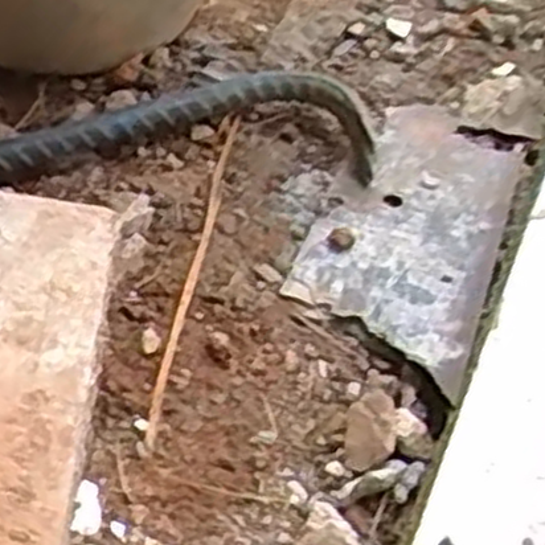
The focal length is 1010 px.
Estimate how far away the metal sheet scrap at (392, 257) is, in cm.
46.4
